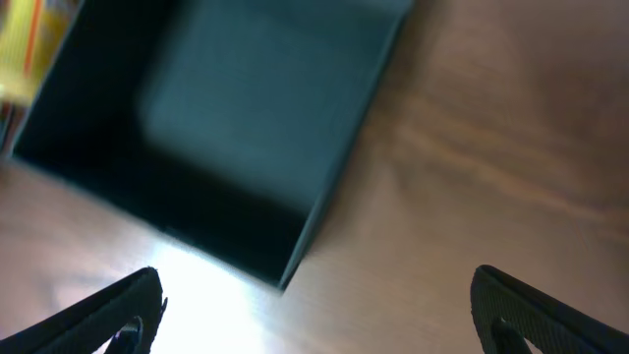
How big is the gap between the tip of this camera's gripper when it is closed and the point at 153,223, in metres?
0.17

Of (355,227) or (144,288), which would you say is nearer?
(144,288)

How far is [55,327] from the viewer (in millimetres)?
65

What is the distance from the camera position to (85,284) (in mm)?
275

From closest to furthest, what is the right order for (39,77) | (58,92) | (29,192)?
(58,92) → (39,77) → (29,192)

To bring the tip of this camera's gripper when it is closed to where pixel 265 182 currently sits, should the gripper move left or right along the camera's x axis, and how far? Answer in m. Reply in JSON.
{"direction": "left", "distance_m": 0.038}

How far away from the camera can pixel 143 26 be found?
26.1 centimetres

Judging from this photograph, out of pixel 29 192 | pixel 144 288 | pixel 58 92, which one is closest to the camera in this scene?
pixel 144 288

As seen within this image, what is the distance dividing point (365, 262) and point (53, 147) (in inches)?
9.89

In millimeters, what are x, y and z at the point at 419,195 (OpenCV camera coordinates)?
(87, 16, 257)

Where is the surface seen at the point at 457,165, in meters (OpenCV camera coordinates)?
(0.117, -0.008, 0.256)

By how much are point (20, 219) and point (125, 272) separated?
11.1 cm

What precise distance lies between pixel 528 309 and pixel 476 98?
229 mm

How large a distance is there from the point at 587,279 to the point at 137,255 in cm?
36.3

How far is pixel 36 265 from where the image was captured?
0.28m

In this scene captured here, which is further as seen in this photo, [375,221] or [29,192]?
[29,192]

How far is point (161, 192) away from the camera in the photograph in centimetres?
27.5

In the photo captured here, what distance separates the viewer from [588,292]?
9.52 inches

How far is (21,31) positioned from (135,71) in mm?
77

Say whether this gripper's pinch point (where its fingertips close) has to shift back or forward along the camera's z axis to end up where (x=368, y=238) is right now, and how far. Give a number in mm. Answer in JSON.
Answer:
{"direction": "forward", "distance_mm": 163}

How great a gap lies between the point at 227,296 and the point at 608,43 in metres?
0.37

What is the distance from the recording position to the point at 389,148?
10.28 inches

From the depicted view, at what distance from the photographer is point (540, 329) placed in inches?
2.45

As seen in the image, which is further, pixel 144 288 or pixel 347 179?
pixel 347 179

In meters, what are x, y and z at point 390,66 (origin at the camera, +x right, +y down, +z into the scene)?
(0.066, -0.091, 0.265)

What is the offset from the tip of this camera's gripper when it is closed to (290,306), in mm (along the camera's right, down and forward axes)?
(-17, 72, 165)

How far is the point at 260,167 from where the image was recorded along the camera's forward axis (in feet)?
0.88
